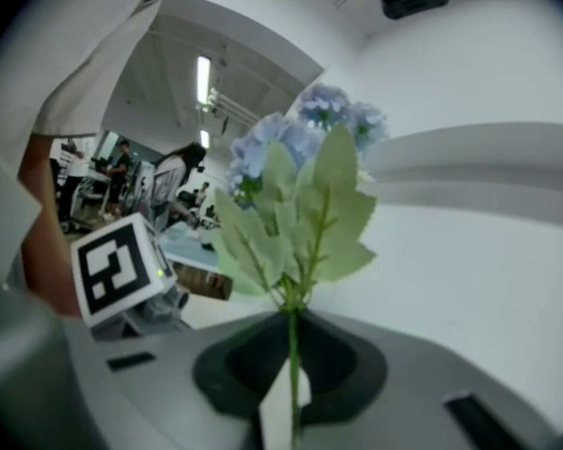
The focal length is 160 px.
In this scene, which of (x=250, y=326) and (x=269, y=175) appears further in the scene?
(x=269, y=175)

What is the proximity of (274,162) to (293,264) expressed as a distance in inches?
2.88

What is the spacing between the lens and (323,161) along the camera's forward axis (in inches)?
3.66

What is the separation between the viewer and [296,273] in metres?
0.099

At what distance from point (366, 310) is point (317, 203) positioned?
487 mm

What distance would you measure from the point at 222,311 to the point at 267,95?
325.6 cm

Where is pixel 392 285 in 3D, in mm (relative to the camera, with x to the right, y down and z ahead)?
(327, 177, 377)

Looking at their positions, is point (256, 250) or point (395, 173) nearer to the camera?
point (256, 250)

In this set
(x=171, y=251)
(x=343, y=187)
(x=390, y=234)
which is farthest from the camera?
(x=171, y=251)

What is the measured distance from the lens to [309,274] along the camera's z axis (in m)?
0.095

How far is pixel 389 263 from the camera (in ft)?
1.359

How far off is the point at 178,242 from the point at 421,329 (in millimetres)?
1412

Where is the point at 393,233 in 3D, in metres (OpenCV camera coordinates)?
(0.366, 0.023, 0.441)

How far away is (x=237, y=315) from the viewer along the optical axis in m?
0.493

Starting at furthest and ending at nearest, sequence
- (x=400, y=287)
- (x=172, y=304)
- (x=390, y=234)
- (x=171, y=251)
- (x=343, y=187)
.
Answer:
1. (x=171, y=251)
2. (x=390, y=234)
3. (x=400, y=287)
4. (x=172, y=304)
5. (x=343, y=187)

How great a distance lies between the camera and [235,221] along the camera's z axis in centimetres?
10.9

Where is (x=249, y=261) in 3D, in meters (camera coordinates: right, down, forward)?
(-0.023, 0.026, 0.108)

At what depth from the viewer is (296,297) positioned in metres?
0.100

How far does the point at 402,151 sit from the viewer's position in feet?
1.320

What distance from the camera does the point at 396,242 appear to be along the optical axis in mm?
421

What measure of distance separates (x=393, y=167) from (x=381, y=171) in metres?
0.068

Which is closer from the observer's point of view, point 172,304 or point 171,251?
point 172,304

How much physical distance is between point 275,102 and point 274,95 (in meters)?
0.172
